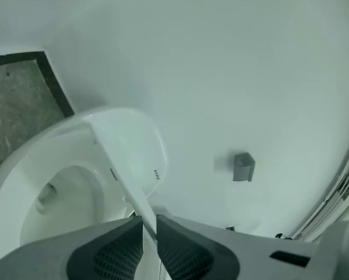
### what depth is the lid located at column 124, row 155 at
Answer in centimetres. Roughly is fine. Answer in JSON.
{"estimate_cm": 47}

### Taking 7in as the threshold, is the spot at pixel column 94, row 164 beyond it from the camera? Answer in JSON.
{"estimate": true}

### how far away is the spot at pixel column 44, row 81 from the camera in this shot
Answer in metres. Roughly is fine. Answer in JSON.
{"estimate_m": 0.52}

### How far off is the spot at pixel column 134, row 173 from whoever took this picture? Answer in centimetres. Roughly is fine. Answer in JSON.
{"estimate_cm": 49}

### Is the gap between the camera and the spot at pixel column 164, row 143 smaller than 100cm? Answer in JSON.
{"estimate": true}

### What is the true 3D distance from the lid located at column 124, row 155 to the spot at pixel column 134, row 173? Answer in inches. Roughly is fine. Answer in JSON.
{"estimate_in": 3}

